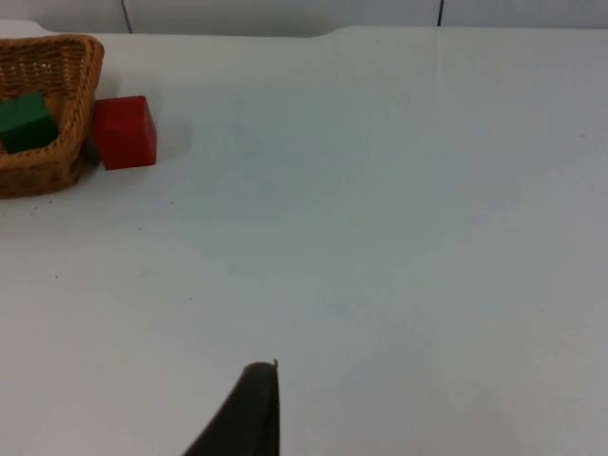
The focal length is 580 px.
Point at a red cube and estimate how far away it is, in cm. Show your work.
Location: (124, 131)
Opposite edges: (120, 98), (127, 168)
Size in pixels = sqrt((127 - 120)^2 + (168 - 98)^2) = 70 px
Actual size ≈ 6.7 cm
Depth = focal length * actual size / size in pixels = 580 * 6.7 / 70 = 55.5 cm
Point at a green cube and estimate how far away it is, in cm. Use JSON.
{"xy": [26, 120], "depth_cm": 52.5}
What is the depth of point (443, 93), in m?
0.633
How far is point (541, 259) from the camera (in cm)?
48.3
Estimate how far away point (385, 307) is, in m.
0.459
